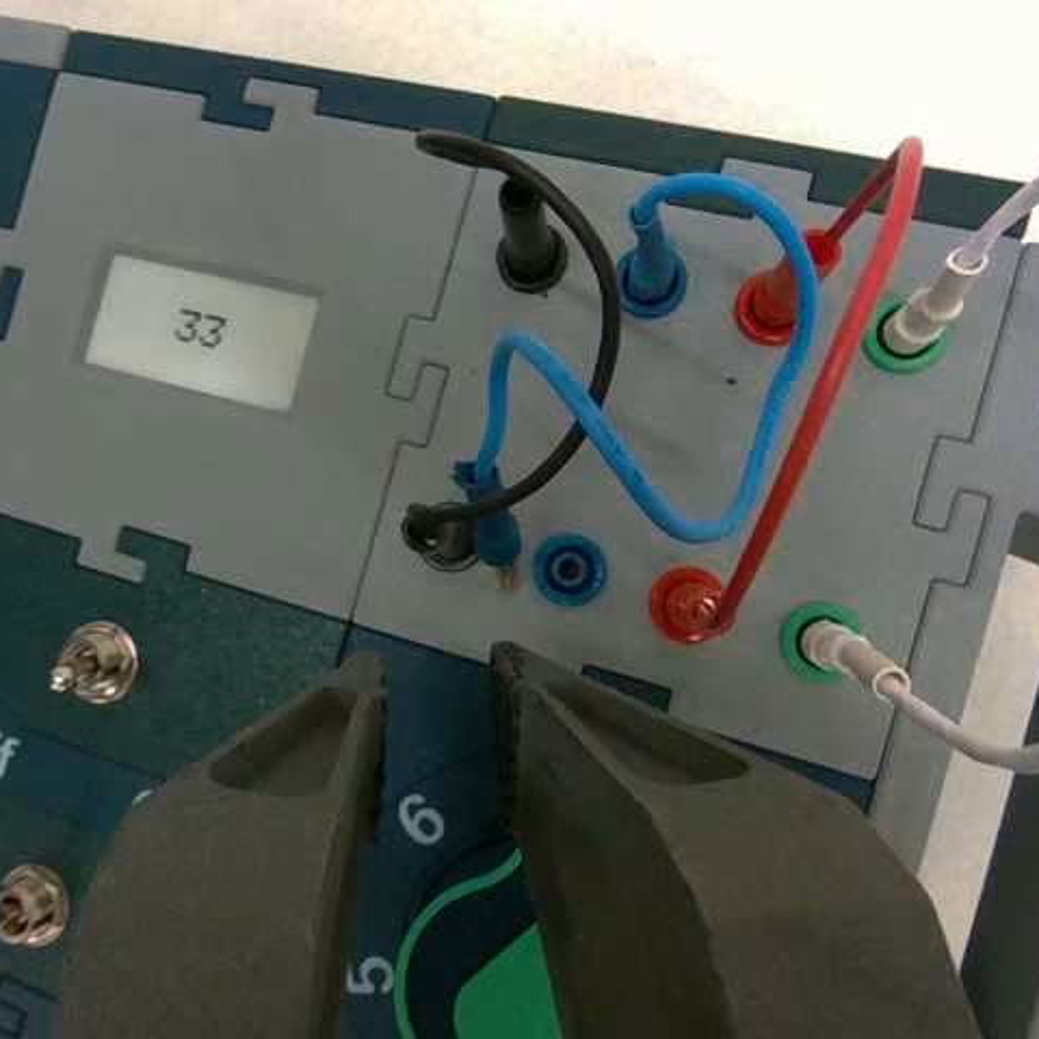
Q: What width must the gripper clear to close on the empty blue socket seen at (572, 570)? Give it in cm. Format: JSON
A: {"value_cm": 1.3}
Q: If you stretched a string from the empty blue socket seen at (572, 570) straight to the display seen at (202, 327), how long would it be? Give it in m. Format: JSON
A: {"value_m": 0.094}
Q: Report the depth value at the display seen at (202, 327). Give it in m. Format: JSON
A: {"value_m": 0.199}
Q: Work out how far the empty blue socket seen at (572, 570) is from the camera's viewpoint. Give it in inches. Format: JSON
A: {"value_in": 6.9}
